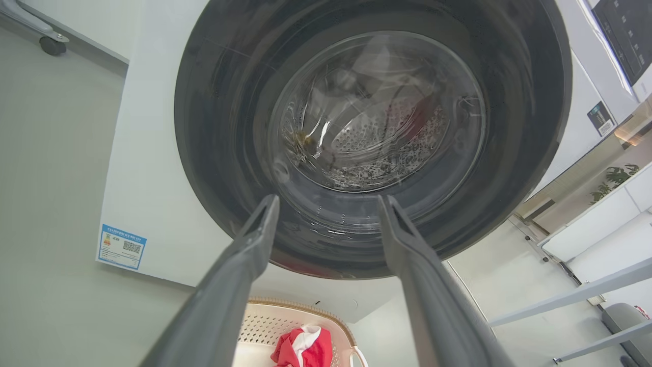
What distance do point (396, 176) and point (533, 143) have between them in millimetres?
189

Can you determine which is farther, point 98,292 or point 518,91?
point 98,292

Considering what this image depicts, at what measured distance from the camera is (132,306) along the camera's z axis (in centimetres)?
44.9

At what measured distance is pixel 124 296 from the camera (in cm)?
45.1

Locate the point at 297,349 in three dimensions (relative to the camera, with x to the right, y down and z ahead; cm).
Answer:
(-5.3, 28.5, 44.6)

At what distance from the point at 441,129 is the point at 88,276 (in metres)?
0.66

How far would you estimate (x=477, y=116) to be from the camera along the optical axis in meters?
0.33

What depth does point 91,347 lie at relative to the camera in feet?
1.23

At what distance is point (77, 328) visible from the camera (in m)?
0.38

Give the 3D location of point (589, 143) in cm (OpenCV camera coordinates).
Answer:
(41.4, -7.8, 37.2)

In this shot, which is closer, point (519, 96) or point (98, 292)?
point (519, 96)

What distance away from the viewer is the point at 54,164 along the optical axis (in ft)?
1.63

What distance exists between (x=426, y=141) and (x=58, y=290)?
653 mm

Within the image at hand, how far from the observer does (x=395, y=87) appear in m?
0.33

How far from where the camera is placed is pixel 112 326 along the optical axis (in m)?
0.41

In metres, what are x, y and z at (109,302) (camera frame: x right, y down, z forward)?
(-0.393, 0.197, 0.430)

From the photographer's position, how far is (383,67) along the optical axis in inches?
12.15

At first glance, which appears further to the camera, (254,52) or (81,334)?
(81,334)

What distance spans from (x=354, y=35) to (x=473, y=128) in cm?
20.6

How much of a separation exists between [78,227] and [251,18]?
20.78 inches

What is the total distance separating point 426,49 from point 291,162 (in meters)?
0.23
